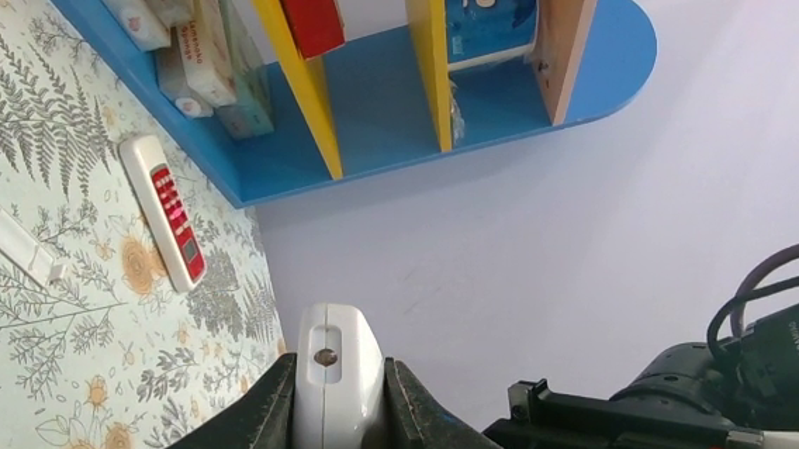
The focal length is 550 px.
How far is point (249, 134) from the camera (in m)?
0.699
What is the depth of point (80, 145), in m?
0.381
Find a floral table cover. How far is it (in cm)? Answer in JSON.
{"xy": [101, 365], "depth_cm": 35.1}
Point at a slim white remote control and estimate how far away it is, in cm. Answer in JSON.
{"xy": [142, 156], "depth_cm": 43.8}
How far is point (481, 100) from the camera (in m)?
0.652
